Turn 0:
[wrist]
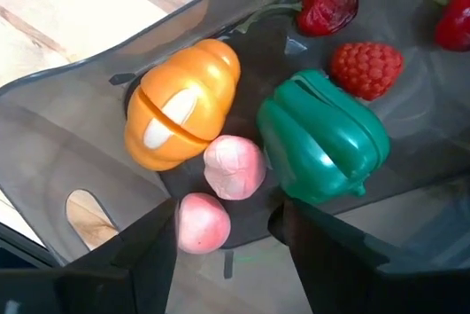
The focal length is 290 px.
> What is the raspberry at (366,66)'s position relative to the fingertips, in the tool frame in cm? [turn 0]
5.4 cm right, 5.1 cm up, 2.7 cm forward
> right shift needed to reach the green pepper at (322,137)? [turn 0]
Yes
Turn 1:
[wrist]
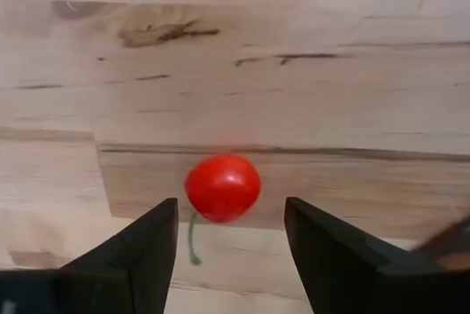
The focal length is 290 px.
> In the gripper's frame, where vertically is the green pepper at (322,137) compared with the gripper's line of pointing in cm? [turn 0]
2.5 cm up
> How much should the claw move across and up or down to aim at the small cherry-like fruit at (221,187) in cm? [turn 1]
0.6 cm left, 1.1 cm up
